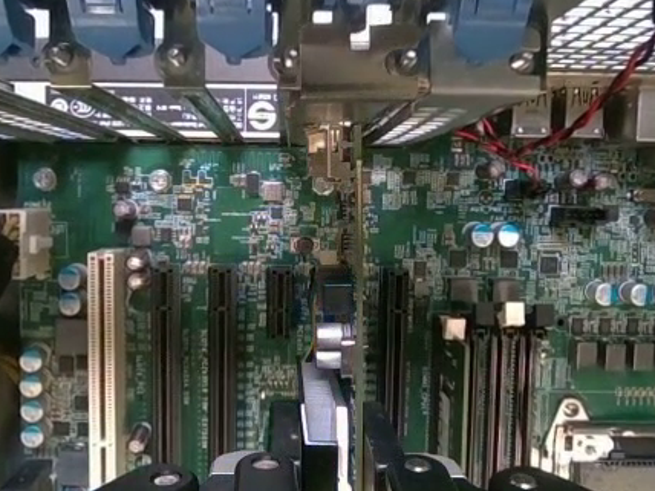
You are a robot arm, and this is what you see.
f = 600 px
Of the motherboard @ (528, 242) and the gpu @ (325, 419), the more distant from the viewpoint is the motherboard.
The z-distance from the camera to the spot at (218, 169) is 21.4cm.
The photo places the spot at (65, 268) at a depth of 20.8cm.
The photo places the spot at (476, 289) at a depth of 22.0cm.
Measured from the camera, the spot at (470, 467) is 22.5cm away.
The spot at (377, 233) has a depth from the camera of 22.0cm.
